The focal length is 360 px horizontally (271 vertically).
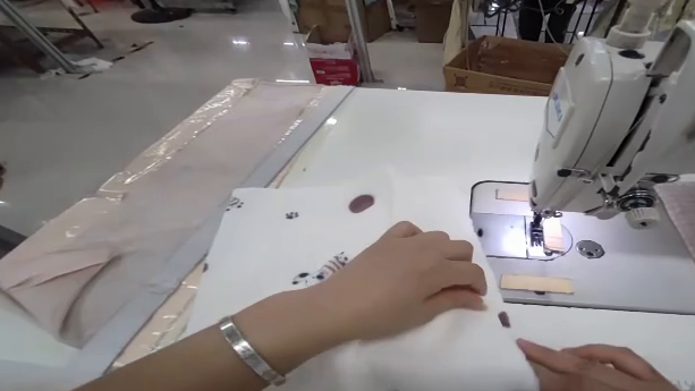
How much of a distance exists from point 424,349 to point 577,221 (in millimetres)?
218

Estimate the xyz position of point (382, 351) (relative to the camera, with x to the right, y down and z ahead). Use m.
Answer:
(0.023, 0.139, 0.238)

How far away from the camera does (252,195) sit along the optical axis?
0.416m

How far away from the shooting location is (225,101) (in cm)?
60.1

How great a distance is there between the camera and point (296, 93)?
587 millimetres

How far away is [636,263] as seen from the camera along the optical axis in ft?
0.857

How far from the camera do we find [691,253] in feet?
0.824

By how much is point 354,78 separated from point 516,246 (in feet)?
6.185

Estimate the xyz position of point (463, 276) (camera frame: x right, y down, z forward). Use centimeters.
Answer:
(8.0, 7.5, 23.5)

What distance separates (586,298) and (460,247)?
5.07 inches

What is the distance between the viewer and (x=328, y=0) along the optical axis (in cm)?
232.1

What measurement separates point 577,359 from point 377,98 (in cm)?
49.8

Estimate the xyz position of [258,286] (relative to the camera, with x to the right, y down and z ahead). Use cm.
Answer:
(-6.9, 10.2, 32.7)

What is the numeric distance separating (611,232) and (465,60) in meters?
1.354

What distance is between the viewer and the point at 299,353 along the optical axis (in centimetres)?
20.6

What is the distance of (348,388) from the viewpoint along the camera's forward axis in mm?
228

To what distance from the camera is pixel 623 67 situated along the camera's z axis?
0.450ft
